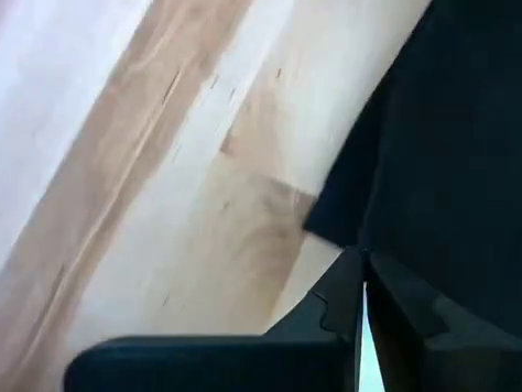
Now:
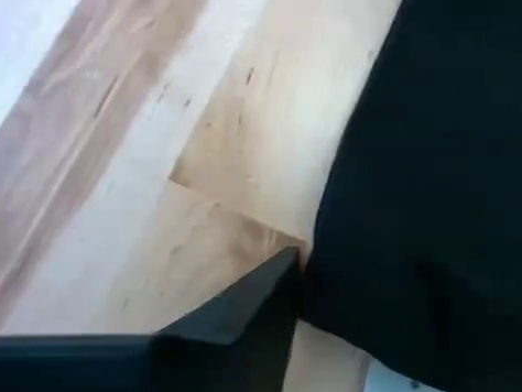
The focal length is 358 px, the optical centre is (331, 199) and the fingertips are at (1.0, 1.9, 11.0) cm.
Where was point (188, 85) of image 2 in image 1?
[233, 77]
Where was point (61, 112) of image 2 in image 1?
[137, 96]
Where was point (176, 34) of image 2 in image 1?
[223, 36]
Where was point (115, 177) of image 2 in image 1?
[180, 148]
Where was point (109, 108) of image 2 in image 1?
[174, 93]
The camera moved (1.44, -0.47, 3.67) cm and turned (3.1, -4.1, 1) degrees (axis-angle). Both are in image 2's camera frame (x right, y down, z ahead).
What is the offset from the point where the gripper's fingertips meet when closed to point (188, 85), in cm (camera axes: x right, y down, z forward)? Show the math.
Match in image 1: (233, 77)
Lens distortion: small
With the camera's turn undone = (233, 77) rotated by (-3.1, 4.1, -1) degrees = (260, 102)
Shift in x = 260 - 188 = 72 px
Pixels from centre = 260 - 331 = -71 px
Depth = (focal length · move right - pixels from centre · move ahead) / shift = (358 · 1.44 - (-71) · 3.67) / 72 = (515.52 - (-260.57)) / 72 = 776.09 / 72 = 10.8 cm
Right of the camera = (x - centre x) · depth / focal length = (188 - 331) · 10.8 / 358 = -4.3 cm
Down from the camera = (y - centre y) · depth / focal length = (85 - 199) · 10.8 / 358 = -3.4 cm
From the fingertips = (right, down, depth) - fingertips = (-4.3, -3.4, 10.8) - (1.0, 1.9, 11.0) = (-5.3, -5.3, -0.2) cm
Would closing now pinch that exact spot? no
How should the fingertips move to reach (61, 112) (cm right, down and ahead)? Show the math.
Match in image 1: (137, 96)
Lens distortion: small
With the camera's turn undone = (137, 96) rotated by (-3.1, 4.1, -1) degrees = (170, 123)
Shift in x = 170 - 61 = 109 px
Pixels from centre = 170 - 331 = -161 px
Depth = (focal length · move right - pixels from centre · move ahead) / shift = (358 · 1.44 - (-161) · 3.67) / 109 = (515.52 - (-590.87)) / 109 = 1106.39 / 109 = 10.2 cm
Right of the camera = (x - centre x) · depth / focal length = (61 - 331) · 10.2 / 358 = -7.7 cm
Down from the camera = (y - centre y) · depth / focal length = (112 - 199) · 10.2 / 358 = -2.5 cm
From the fingertips = (right, down, depth) - fingertips = (-7.7, -2.5, 10.2) - (1.0, 1.9, 11.0) = (-8.7, -4.4, -0.8) cm
Would closing now pinch that exact spot? no
